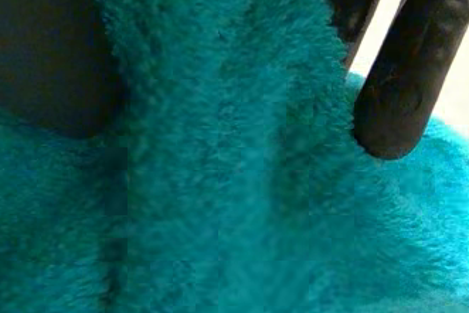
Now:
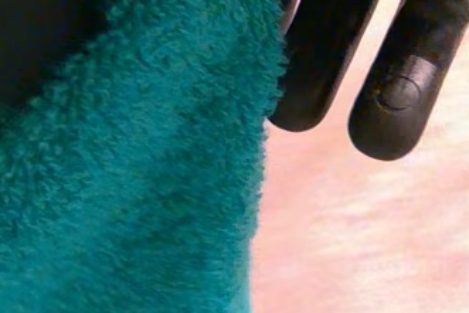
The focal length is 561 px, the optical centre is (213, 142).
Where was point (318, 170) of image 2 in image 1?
out of view
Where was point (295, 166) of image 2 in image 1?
out of view
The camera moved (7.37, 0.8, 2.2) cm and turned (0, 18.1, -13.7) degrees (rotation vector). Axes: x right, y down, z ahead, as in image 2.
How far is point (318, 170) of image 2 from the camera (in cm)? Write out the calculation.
In image 1: out of view, so can't triangulate
Depth by eye ≈ 61.0 cm
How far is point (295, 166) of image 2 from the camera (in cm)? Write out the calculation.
In image 1: out of view, so can't triangulate
Depth by eye ≈ 61.9 cm
